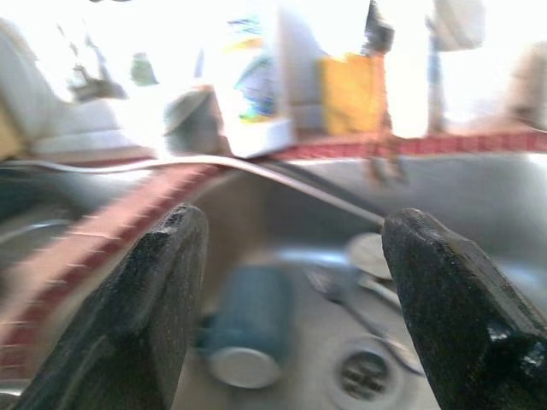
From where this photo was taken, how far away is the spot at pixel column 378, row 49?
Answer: 34.2 centimeters
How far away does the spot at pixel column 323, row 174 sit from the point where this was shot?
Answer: 41.4 centimeters
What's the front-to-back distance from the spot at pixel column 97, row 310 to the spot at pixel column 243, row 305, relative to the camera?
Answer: 27.2 centimeters
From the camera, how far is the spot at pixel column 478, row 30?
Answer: 30.5 centimeters
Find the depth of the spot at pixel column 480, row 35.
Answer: 30.8 centimeters
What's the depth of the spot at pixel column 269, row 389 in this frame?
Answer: 33.0 centimeters
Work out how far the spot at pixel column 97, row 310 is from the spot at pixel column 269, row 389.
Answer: 31.9 centimeters
